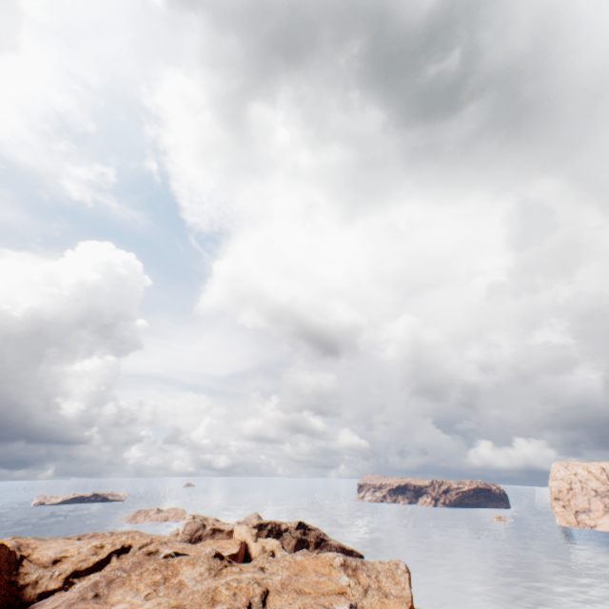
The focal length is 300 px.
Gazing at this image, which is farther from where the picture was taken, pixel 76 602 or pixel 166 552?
pixel 166 552

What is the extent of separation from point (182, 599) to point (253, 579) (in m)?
9.05

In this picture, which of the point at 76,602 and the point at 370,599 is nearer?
the point at 76,602

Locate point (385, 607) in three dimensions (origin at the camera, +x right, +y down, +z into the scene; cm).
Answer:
(1346, 5014, 5038)

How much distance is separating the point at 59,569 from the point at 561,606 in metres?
96.8

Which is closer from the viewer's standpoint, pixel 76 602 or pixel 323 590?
pixel 76 602

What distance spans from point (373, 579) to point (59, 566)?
56926 millimetres

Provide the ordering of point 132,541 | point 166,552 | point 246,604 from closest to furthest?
point 246,604 → point 166,552 → point 132,541

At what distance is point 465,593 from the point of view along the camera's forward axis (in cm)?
6912

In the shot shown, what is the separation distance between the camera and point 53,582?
46406 mm

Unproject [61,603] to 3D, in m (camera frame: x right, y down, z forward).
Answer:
(-28.22, 34.74, 35.34)

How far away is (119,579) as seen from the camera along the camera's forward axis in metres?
42.3

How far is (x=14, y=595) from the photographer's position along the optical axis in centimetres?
4075

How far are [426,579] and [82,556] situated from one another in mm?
77652

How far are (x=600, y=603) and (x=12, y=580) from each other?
110165mm

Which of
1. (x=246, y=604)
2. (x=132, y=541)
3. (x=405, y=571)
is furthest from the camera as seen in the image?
(x=132, y=541)

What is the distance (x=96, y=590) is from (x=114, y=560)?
71.6 ft

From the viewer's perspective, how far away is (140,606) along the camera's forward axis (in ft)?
113

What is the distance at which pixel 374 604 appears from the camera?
5109 cm

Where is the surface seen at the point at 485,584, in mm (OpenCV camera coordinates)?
(44165, 68276, 74188)

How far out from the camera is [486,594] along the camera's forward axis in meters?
68.9

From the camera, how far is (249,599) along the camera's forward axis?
35938 millimetres

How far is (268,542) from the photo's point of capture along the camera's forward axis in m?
76.8
